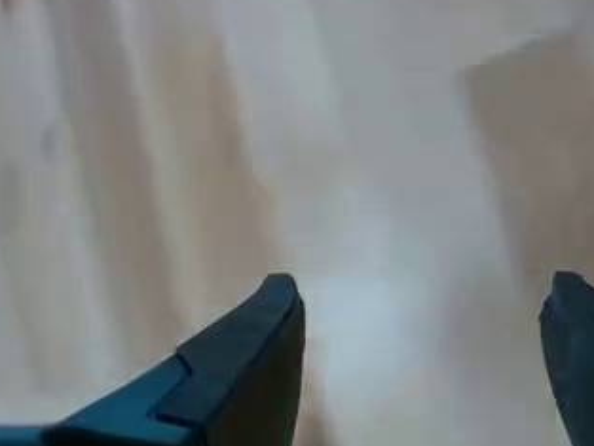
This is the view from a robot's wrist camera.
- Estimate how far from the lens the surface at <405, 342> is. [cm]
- 23.0 cm
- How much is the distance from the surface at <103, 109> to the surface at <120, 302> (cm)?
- 8.8 cm
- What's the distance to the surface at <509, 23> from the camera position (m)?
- 0.224 m
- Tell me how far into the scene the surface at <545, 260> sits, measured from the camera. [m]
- 0.213 m
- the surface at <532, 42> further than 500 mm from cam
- No
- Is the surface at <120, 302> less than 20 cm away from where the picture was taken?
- No
